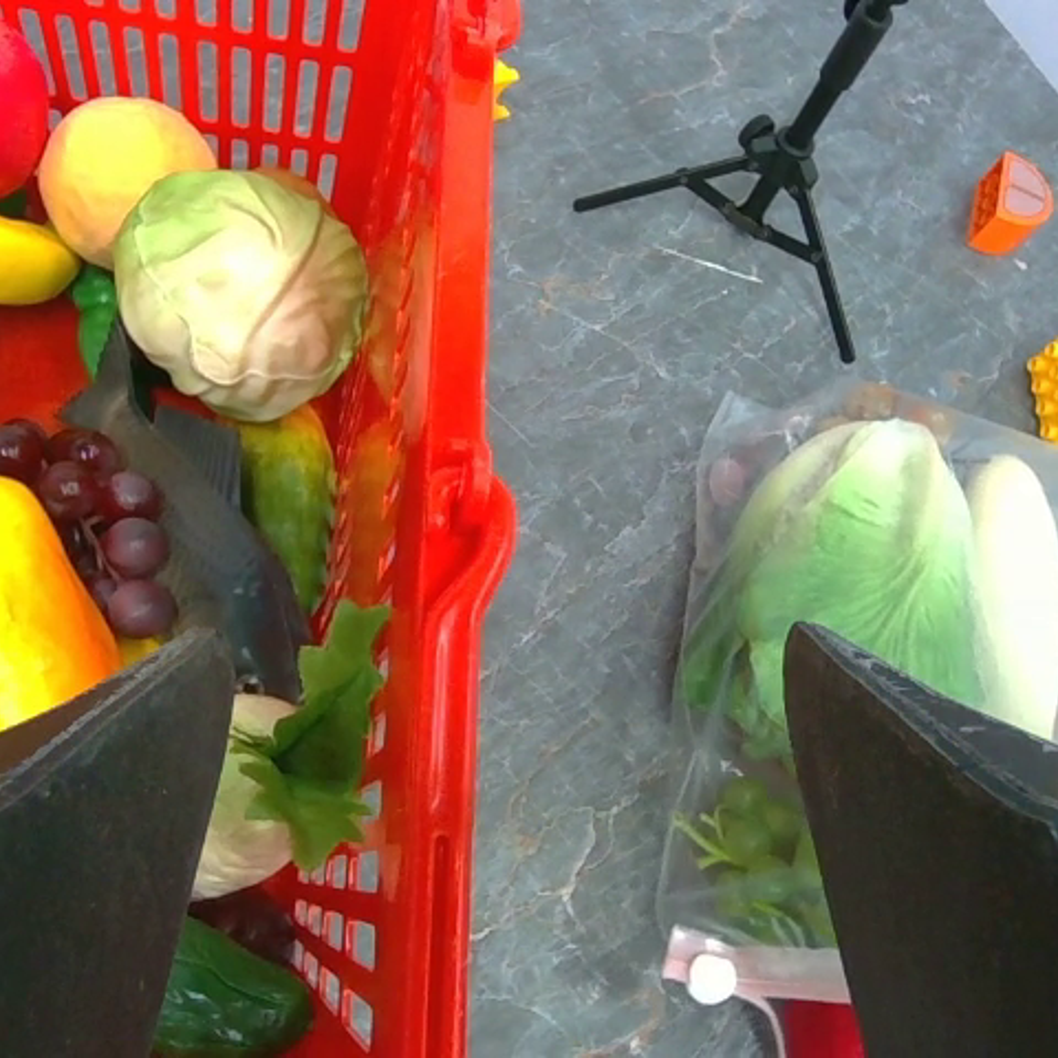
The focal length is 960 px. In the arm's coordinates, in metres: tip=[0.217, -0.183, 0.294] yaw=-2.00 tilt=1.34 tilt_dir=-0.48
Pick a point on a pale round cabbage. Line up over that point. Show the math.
Pale round cabbage: pixel (239, 263)
Going straight down, the gripper lands at: (461, 719)
Gap right in the image ≈ -0.068 m
Gap up in the image ≈ 0.183 m
Image right, in the arm's axes = (cos(yaw), sin(yaw)) = (cos(-2.00), sin(-2.00)) = (-0.416, -0.909)
Image up, in the arm's axes = (-sin(yaw), cos(yaw)) = (0.909, -0.416)
Move = gap right · image right + gap up · image up = -0.068 · (-0.416, -0.909) + 0.183 · (0.909, -0.416) = (0.195, -0.014) m
New position = tip + move = (0.217, -0.183) + (0.195, -0.014) = (0.412, -0.197) m
Length of the move = √(0.195² + (-0.014)²) = 0.196 m
Lined up before the move (within 0.02 m)? 0.196 ≥ 0.02, so no
